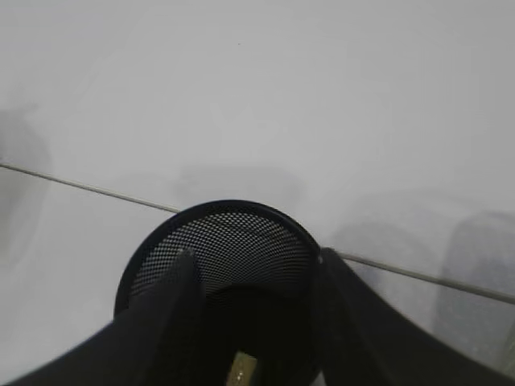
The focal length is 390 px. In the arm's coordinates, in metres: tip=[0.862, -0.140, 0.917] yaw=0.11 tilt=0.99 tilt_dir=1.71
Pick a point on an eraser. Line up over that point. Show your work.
Eraser: at (245, 370)
Spot straight below the gripper: (262, 339)
Offset right in the image ≈ -0.008 m
Offset up in the image ≈ -0.018 m
Image right, in the arm's axes = (cos(yaw), sin(yaw)) = (cos(0.11), sin(0.11)) = (0.994, 0.110)
Image up, in the arm's axes = (-sin(yaw), cos(yaw)) = (-0.110, 0.994)
Move = offset right * image right + offset up * image up = -0.008 * (0.994, 0.110) + (-0.018) * (-0.110, 0.994) = (-0.006, -0.019) m
Goal = tip + move = (0.862, -0.140) + (-0.006, -0.019) = (0.856, -0.159) m
Length of the move = sqrt((-0.006)^2 + (-0.019)^2) = 0.01992 m
Already lined up (within 0.02 m)? 0.01992 < 0.02, so yes
